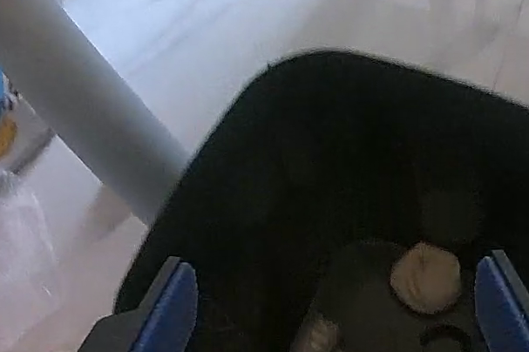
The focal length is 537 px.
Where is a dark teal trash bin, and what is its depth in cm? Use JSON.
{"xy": [407, 134], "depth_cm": 33.7}
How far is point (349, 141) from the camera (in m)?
0.370
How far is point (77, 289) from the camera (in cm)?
54.3
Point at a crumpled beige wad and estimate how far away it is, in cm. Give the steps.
Pixel: (424, 275)
Edges: (411, 310), (442, 248)
Size in pixels = √((442 − 411)² + (310 − 248)²) = 69 px
Real size ≈ 6.3 cm
Distance = focal length × real size ÷ size in pixels = 537 × 6.3 ÷ 69 = 49.0 cm
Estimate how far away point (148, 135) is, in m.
0.360
